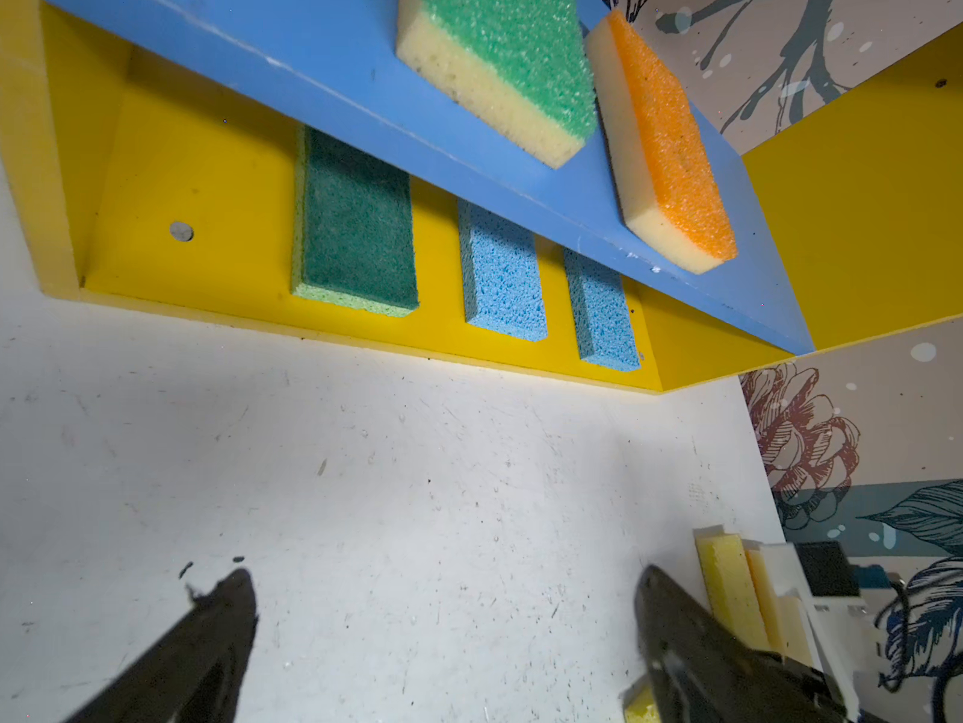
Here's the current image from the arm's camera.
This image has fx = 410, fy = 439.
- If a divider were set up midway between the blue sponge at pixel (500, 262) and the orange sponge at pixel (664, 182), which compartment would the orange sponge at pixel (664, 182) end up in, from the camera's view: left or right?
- Right.
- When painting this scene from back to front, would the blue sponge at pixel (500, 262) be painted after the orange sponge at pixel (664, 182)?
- No.
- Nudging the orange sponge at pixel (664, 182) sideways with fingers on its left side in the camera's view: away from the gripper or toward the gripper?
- Away from the gripper.
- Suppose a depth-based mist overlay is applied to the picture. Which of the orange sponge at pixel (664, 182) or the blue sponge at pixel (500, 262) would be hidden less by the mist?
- The orange sponge.
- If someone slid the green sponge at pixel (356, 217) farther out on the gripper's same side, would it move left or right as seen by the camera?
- Left.
